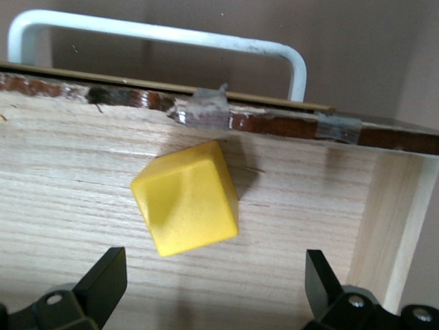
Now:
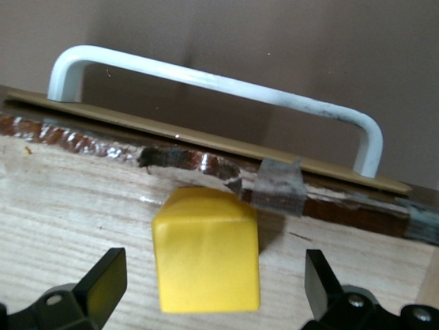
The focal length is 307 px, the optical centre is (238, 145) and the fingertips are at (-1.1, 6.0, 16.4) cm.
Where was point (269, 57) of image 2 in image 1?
[223, 17]
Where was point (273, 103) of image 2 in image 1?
[206, 45]
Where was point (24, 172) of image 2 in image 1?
[3, 137]
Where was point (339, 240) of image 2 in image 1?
[289, 168]
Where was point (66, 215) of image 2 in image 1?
[46, 173]
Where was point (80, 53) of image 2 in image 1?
[32, 18]
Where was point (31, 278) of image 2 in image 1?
[24, 232]
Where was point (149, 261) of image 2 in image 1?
[126, 206]
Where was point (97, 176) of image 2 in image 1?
[68, 134]
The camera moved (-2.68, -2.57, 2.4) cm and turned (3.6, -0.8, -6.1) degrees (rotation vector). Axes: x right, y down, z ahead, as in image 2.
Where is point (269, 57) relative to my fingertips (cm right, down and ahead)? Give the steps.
In image 1: (223, 17)
Lens distortion: small
With the camera's turn undone = (223, 17) rotated by (-3.6, 0.8, 6.1) degrees = (240, 38)
Disparity in x = 240 - 269 = -29 px
Pixels from centre = 240 - 238 = 2 px
Depth = (focal length * move right - pixels from centre * move ahead) / disparity = (307 * (-2.68) - 2 * 2.4) / (-29) = (-822.76 - 4.8) / (-29) = -827.56 / (-29) = 28.5 cm
Right of the camera = (x - centre x) * depth / focal length = (269 - 238) * 28.5 / 307 = 2.9 cm
Down from the camera = (y - centre y) * depth / focal length = (57 - 145) * 28.5 / 307 = -8.2 cm
Offset = (right, down, depth) - fingertips = (2.9, -8.2, 28.5) - (-1.1, 6.0, 16.4) = (4.0, -14.2, 12.1) cm
Would closing now pinch that exact spot? no
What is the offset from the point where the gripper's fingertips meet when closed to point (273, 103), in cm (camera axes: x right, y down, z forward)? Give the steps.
In image 1: (206, 45)
Lens distortion: small
With the camera's turn undone = (206, 45) rotated by (-3.6, 0.8, 6.1) degrees = (220, 63)
Disparity in x = 220 - 273 = -53 px
Pixels from centre = 220 - 238 = -18 px
Depth = (focal length * move right - pixels from centre * move ahead) / disparity = (307 * (-2.68) - (-18) * 2.4) / (-53) = (-822.76 - (-43.2)) / (-53) = -779.56 / (-53) = 14.7 cm
Right of the camera = (x - centre x) * depth / focal length = (273 - 238) * 14.7 / 307 = 1.7 cm
Down from the camera = (y - centre y) * depth / focal length = (103 - 145) * 14.7 / 307 = -2.0 cm
Offset = (right, down, depth) - fingertips = (1.7, -2.0, 14.7) - (-1.1, 6.0, 16.4) = (2.8, -8.0, -1.7) cm
Would closing now pinch that exact spot? no
